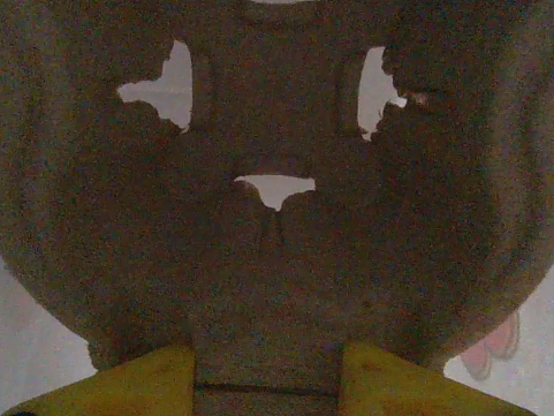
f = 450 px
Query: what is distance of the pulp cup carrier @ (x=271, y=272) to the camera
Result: That's 9.5 cm.
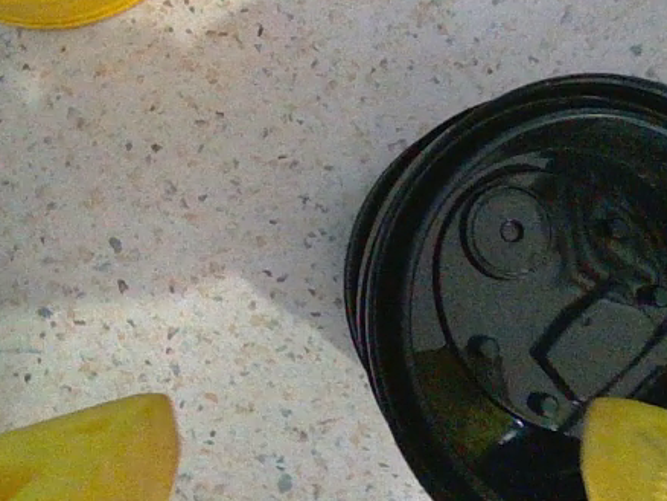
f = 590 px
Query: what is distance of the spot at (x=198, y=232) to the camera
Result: That's 17.3 cm.
